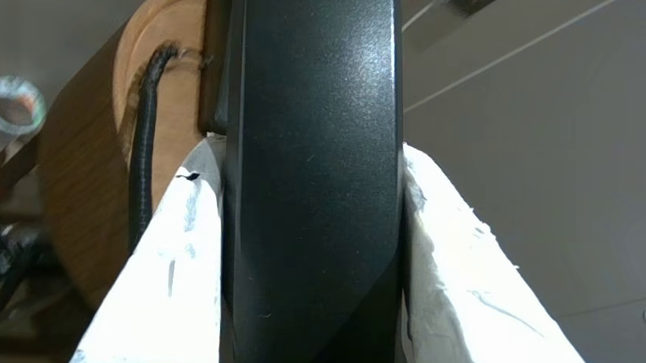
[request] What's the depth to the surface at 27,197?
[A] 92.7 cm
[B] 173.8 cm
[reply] [A]
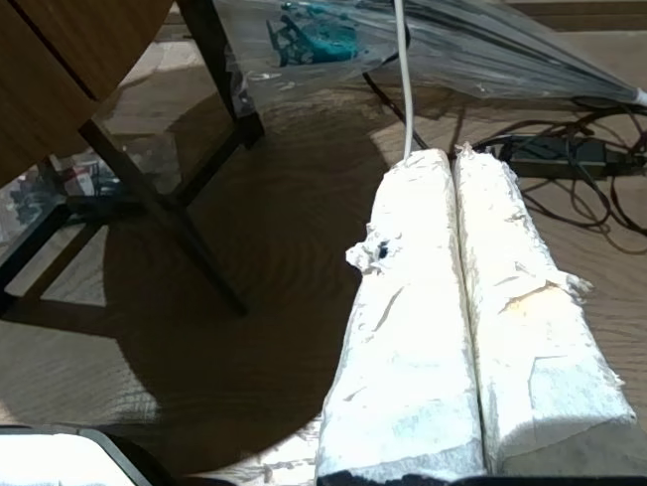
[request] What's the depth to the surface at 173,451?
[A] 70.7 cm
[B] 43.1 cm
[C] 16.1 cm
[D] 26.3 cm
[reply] [A]
